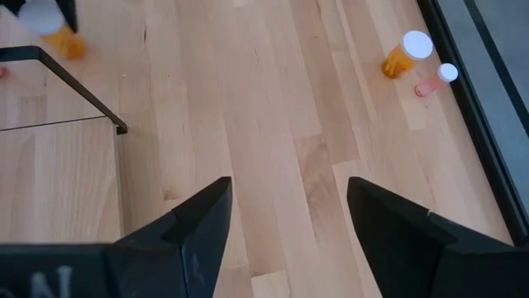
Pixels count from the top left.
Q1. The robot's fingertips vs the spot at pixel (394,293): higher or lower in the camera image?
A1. Higher.

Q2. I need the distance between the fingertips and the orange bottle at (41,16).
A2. Roughly 389mm.

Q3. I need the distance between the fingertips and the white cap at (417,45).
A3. Roughly 379mm.

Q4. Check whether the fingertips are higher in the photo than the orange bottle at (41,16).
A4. No.

